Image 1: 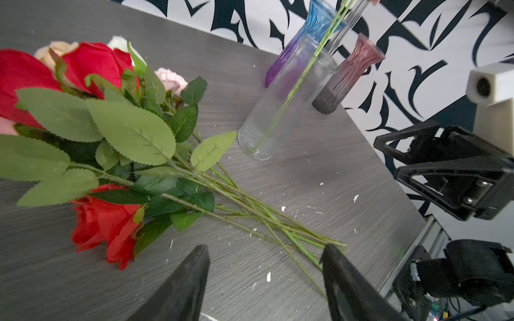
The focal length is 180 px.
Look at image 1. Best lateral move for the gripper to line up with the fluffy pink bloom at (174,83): left.
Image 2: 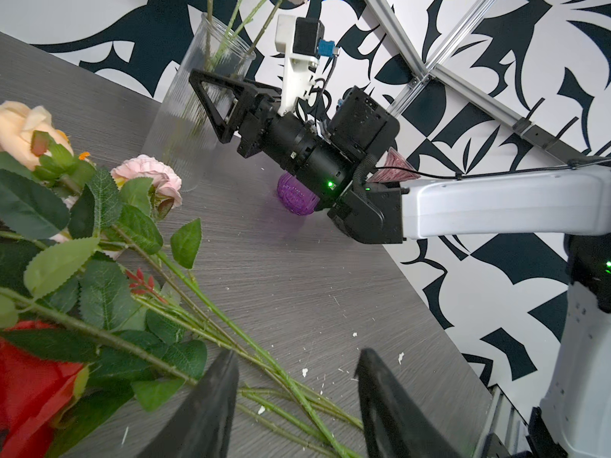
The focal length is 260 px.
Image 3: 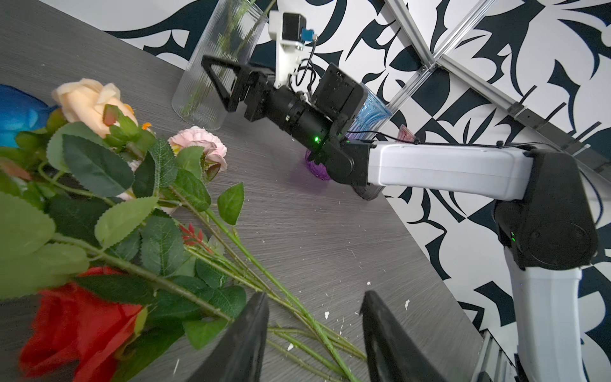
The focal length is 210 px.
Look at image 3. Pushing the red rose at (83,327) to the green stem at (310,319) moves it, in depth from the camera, farther
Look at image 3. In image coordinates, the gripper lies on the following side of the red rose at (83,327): right.
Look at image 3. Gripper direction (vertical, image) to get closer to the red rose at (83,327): down.
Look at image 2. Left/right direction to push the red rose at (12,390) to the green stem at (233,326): right.
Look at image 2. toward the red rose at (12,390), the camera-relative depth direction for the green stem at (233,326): closer
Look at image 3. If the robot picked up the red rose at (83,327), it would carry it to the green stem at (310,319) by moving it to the right in the frame.
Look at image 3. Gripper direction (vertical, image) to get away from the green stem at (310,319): up.
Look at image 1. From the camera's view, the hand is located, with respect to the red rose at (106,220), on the right.
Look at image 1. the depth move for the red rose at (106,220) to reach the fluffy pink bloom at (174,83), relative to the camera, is farther
